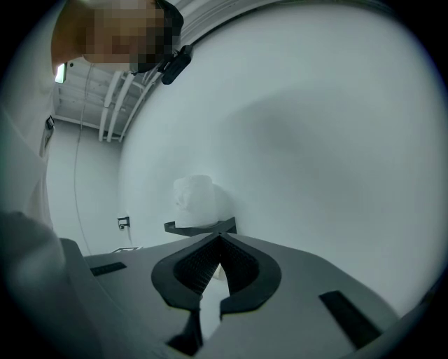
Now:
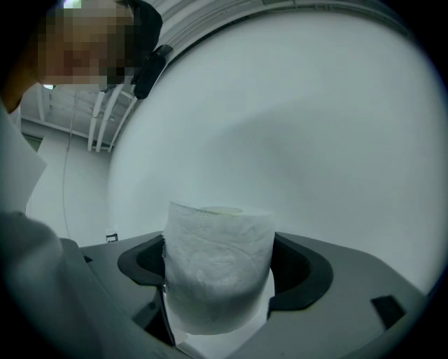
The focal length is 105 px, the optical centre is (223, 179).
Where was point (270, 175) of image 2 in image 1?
[282, 141]
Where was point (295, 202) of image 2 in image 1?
[304, 161]
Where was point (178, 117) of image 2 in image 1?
[197, 101]
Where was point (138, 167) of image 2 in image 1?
[155, 148]
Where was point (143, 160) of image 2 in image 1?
[160, 141]
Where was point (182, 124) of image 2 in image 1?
[201, 106]
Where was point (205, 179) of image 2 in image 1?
[225, 148]
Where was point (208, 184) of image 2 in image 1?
[228, 152]
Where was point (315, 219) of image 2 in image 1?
[321, 176]
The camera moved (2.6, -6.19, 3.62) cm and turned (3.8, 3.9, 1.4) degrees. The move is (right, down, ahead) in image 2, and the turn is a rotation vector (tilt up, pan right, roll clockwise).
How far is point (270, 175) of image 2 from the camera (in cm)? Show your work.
Same point in image 1: (282, 141)
Lens distortion: too large to triangulate
Estimated depth ≈ 17.3 cm
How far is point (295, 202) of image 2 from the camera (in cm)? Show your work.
Same point in image 1: (304, 161)
Lens distortion: too large to triangulate
Estimated depth ≈ 14.7 cm
